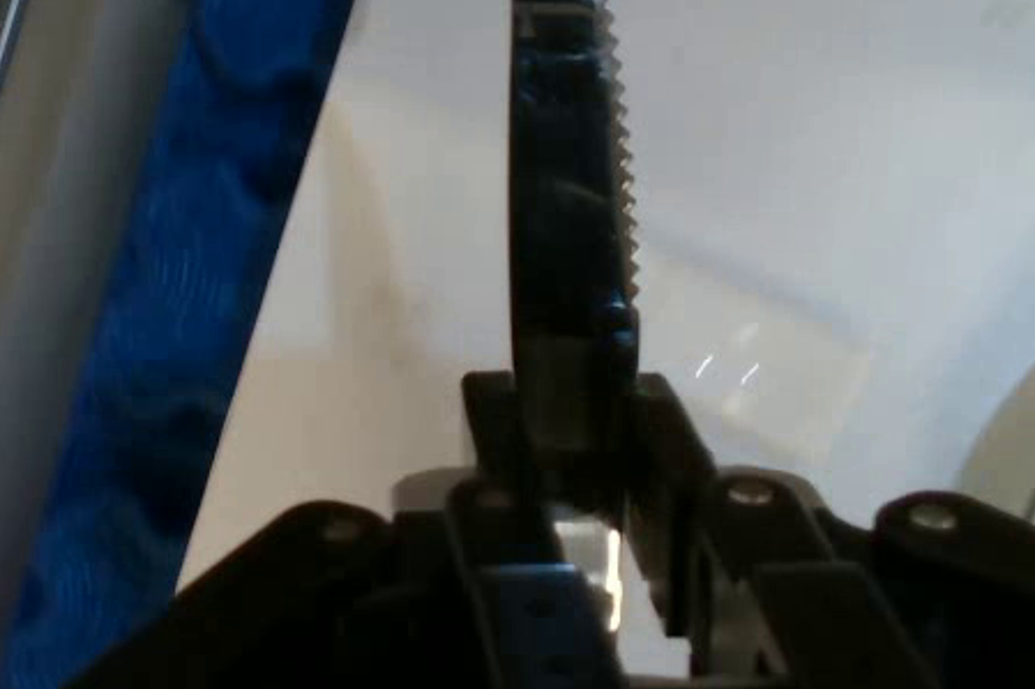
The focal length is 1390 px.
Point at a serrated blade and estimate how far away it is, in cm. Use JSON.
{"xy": [570, 141], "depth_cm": 17.0}
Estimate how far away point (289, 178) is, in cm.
60.7
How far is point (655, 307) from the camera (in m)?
0.365
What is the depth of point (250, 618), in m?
0.119
